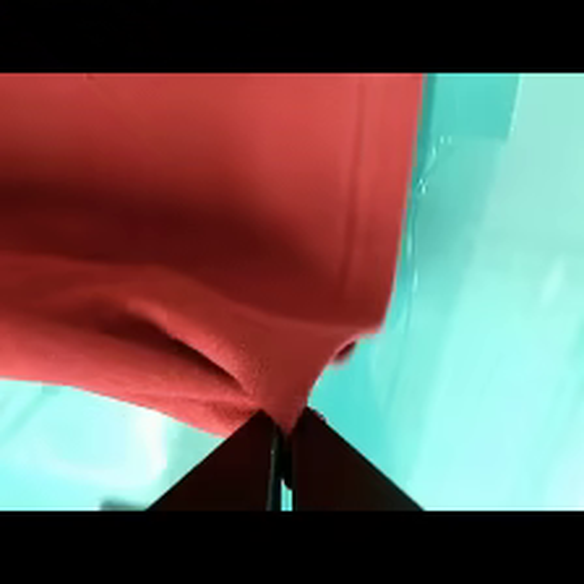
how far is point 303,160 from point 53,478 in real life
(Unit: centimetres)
~26.7 centimetres
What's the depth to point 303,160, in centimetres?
~23.2 centimetres
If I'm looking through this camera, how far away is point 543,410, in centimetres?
~29.3 centimetres
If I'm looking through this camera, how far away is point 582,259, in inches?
~9.6 inches
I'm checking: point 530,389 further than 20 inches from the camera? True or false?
False
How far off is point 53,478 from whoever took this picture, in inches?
~15.1 inches
